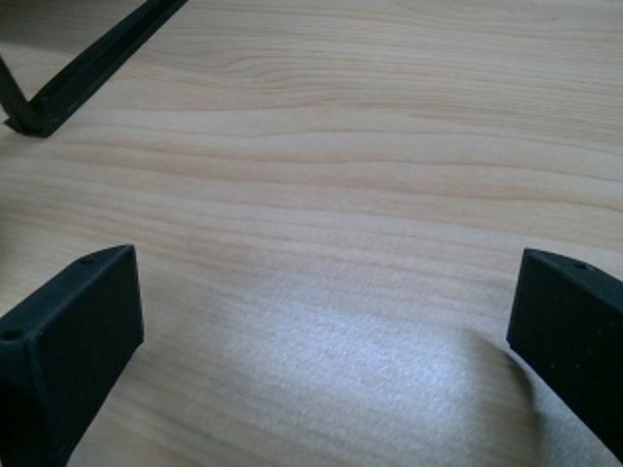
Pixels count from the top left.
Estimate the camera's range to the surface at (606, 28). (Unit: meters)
0.187 meters

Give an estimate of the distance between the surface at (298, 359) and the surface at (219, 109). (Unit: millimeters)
96 millimeters

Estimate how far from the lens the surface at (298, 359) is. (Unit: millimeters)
93 millimeters

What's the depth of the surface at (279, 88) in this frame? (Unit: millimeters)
157 millimeters

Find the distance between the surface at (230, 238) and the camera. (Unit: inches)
4.5 inches

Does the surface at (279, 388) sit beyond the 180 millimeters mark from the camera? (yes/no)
no

